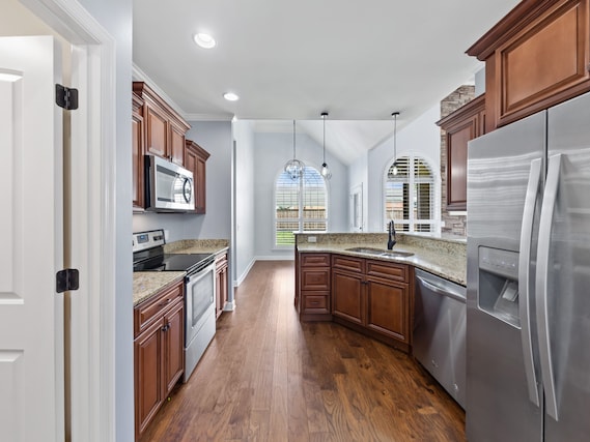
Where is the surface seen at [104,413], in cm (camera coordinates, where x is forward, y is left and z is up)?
(105, 72, -72)

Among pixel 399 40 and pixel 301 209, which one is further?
pixel 301 209

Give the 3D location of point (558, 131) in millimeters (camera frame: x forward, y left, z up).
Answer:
(1019, -930, 315)

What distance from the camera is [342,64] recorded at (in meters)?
2.54

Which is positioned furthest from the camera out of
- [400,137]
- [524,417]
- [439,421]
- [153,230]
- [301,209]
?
[301,209]

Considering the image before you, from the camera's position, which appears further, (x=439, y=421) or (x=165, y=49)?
(x=165, y=49)

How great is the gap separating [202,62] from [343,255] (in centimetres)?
242

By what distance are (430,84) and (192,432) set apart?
11.8 ft

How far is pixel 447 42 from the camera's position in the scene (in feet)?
7.35

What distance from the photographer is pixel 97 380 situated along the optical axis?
3.40 ft

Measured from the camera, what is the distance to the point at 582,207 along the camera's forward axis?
93 cm

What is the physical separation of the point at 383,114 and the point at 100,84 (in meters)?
3.51

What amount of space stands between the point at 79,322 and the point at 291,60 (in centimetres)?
239

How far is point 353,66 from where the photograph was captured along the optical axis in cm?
258

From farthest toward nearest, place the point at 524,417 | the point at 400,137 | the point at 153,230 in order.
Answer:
the point at 400,137
the point at 153,230
the point at 524,417

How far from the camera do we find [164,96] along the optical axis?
10.6 feet

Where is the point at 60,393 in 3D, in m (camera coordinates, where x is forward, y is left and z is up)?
(1.01, 0.85, -0.63)

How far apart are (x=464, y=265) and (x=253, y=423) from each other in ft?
6.84

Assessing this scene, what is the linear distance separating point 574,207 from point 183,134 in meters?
3.05

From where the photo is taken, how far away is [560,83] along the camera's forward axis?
1110 mm

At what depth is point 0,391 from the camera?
997mm

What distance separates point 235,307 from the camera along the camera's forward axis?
13.1ft

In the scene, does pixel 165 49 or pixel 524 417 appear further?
pixel 165 49
